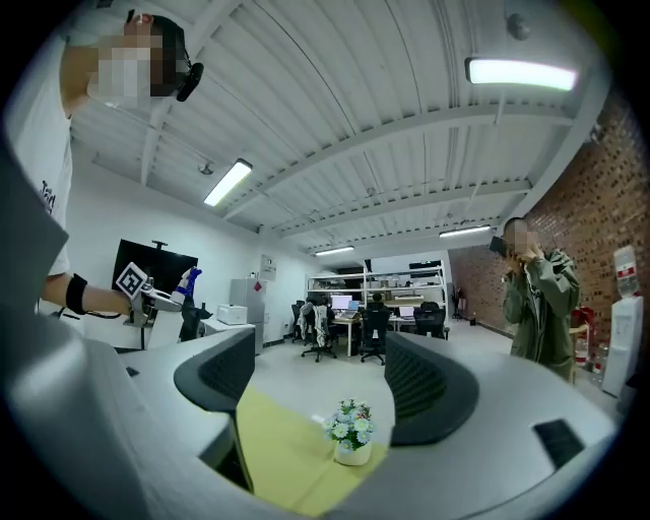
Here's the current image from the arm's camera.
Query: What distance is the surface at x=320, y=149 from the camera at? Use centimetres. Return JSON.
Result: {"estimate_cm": 164.0}
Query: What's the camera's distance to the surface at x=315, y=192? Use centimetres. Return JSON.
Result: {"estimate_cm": 243.1}
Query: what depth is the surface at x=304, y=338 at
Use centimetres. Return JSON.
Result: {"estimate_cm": 293.3}
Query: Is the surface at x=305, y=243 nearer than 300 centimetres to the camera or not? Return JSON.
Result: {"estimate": false}
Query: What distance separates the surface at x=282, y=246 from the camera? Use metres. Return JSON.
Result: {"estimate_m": 4.059}
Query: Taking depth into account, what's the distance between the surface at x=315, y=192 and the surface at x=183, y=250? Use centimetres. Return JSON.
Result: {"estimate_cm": 251.4}
